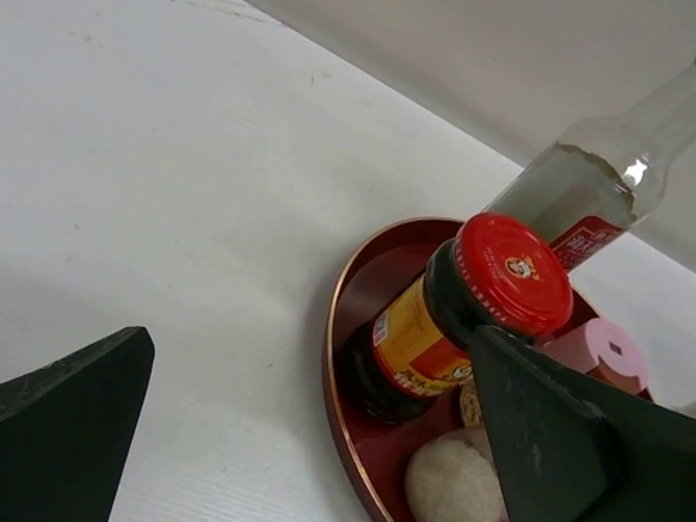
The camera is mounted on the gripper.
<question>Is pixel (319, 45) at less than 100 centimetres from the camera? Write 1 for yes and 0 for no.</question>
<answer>1</answer>
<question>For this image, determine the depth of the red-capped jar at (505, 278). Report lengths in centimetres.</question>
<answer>~25.2 centimetres</answer>
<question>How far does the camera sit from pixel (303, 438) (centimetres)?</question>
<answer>~31.0 centimetres</answer>
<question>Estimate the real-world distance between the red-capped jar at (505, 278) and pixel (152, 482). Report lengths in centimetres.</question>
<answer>~19.4 centimetres</answer>
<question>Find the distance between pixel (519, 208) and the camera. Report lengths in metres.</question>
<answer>~0.321 metres</answer>
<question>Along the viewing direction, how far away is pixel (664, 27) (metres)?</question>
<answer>~0.538 metres</answer>
